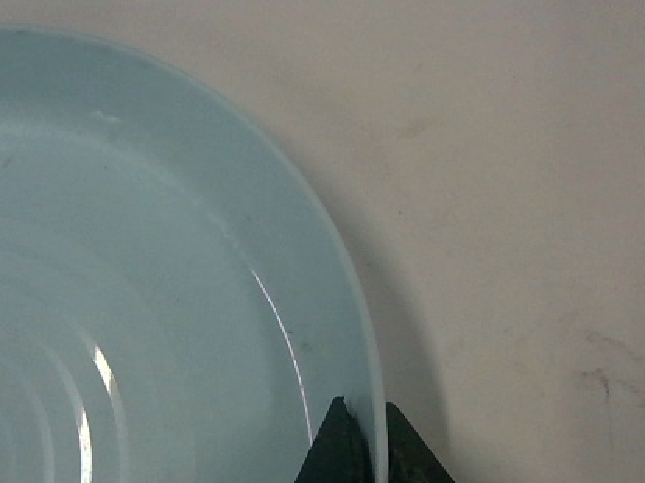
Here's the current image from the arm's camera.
camera to the blue tray at <30, 365> distance pls
(Unit: inches) Tell me briefly.
The blue tray at <30, 365> sits 4.3 inches from the camera.
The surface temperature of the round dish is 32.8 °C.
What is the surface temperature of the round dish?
The surface temperature of the round dish is 32.8 °C.
From this vantage point, how far off is the spot at pixel <313, 225> (inches)? Use a full sentence.
In this image, the depth of the spot at pixel <313, 225> is roughly 4.5 inches.
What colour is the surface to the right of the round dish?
The surface is a pale beige-grey.
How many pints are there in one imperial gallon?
There are eight pints in one imperial gallon.
Could you check if the spot at pixel <605, 479> is closer to the camera than 3 inches? Yes or no?
No.
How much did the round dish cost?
The photo can't show that.
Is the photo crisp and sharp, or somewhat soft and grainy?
The photo is somewhat soft and grainy.
What depth would a depth sensor at the camera report for the spot at pixel <407, 175> (inches)? Use a full sentence.
The spot at pixel <407, 175> appears at a camera distance of 5.0 inches.
